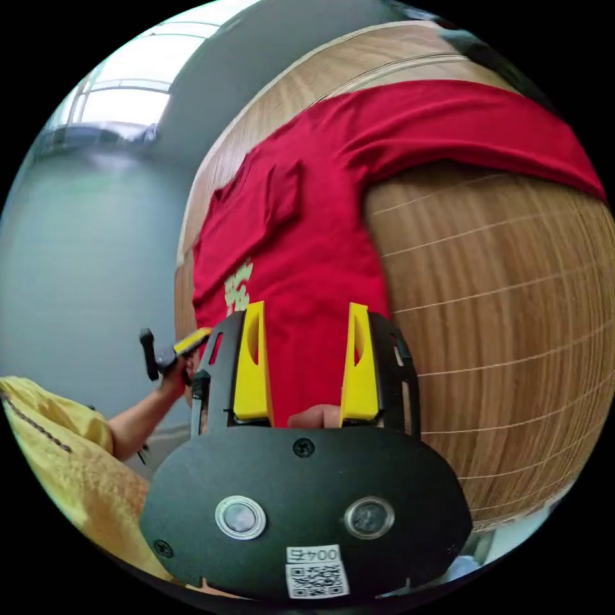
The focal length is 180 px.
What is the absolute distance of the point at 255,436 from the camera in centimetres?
4.7

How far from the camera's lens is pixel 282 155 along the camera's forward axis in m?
0.304

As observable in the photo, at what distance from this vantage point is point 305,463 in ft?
0.133

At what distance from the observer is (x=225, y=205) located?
1.494 feet

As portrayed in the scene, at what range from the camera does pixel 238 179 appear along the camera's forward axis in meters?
0.420
